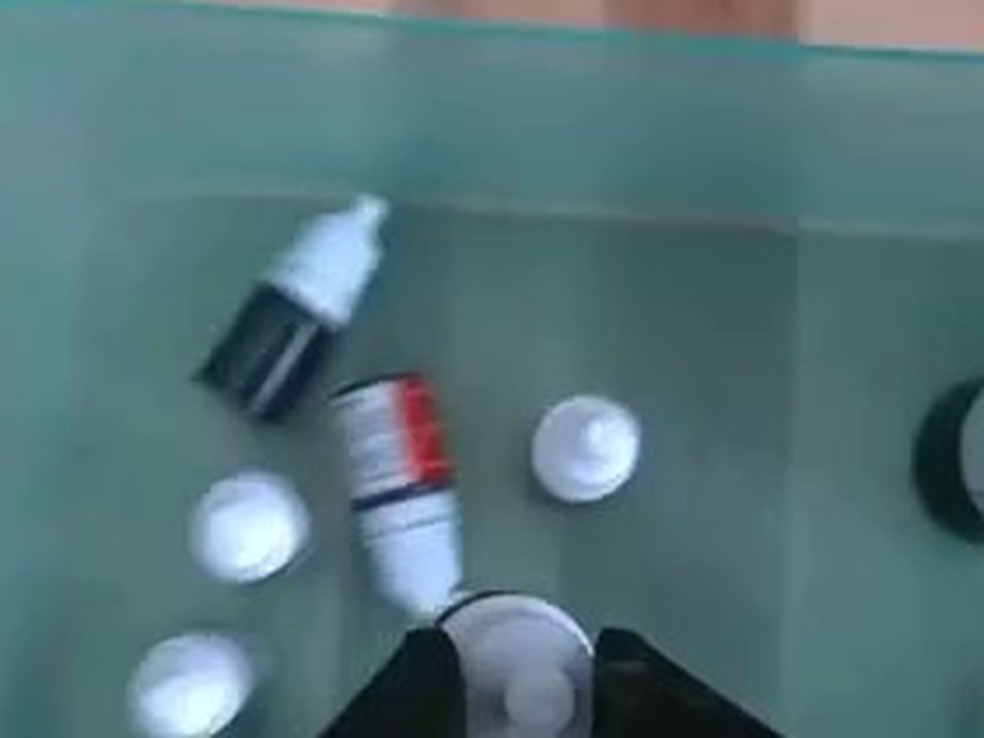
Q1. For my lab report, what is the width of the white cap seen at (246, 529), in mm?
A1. 20

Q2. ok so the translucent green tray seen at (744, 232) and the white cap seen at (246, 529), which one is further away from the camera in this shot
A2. translucent green tray

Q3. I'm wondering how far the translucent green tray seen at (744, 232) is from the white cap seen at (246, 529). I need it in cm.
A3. 12.1

